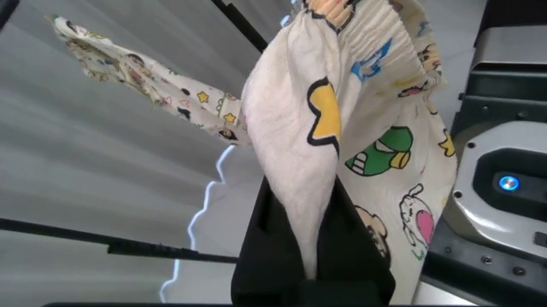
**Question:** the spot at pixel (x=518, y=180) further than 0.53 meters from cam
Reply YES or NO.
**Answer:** NO

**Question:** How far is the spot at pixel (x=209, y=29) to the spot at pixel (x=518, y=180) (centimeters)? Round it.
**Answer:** Roughly 141 centimeters in a straight line.

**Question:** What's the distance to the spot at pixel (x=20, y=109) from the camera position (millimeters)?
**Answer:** Estimated at 929 millimeters.

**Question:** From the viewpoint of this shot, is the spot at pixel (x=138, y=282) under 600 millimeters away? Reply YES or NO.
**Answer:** NO

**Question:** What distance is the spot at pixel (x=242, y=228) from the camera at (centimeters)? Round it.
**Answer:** The camera is 139 centimeters from the spot at pixel (x=242, y=228).

